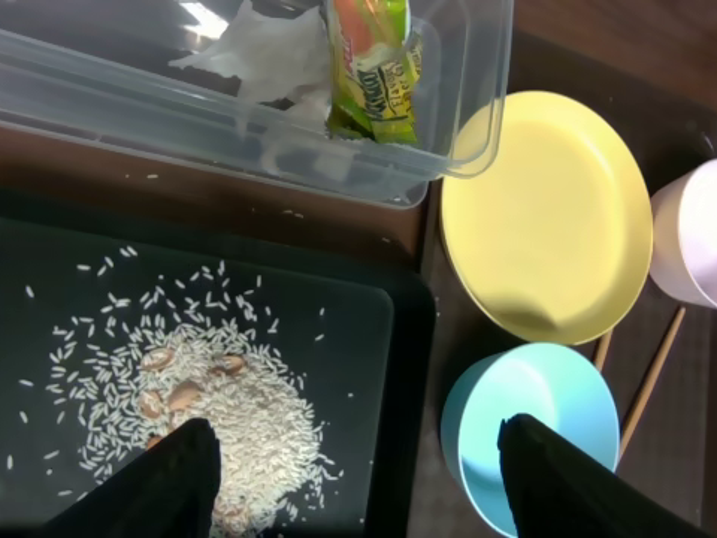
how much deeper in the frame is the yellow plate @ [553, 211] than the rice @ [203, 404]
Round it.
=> Roughly 9 centimeters.
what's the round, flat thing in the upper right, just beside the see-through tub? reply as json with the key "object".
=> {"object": "yellow plate"}
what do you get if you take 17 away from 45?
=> 45 minus 17 is 28.
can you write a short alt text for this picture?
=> a gripper hovers over a table with spilled rice on a black tray, a clear tub holding a wrapper, and some pastel dishes.
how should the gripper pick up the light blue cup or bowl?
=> pinch it gently by the rim with one finger inside and one outside, and keep it level as you lift.
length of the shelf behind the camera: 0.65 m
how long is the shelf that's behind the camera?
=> the shelf behind the camera is 0.65 m long.
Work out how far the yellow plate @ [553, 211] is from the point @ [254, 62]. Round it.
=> Roughly 24 centimeters.
